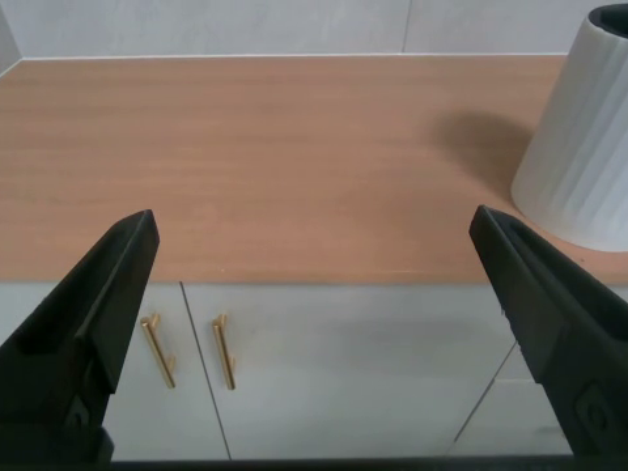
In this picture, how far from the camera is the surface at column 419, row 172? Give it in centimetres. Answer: 53.4 cm.
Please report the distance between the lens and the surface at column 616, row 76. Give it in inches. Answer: 13.8 in.
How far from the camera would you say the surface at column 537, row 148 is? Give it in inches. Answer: 17.4 in.
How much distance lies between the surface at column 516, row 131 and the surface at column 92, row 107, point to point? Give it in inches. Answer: 25.1 in.
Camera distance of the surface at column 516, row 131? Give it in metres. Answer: 0.621 m.
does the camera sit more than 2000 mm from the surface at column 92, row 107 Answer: No.
